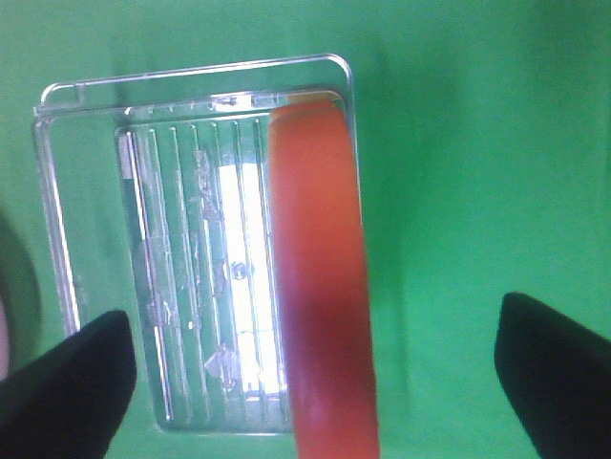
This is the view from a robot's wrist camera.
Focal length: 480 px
What's the z-distance of the surface at column 79, row 324 from the camera? A rough figure will do. -> approx. 0.28 m
Guess how far the surface at column 151, row 338 is from the lens. A rough figure will do. -> approx. 0.27 m
Judging from the image, how far is the surface at column 151, row 338 from the surface at column 486, row 227? A rough figure will do. -> approx. 0.19 m
In this picture, how far from the camera is the surface at column 544, row 78? A rough figure will do. -> approx. 0.22 m
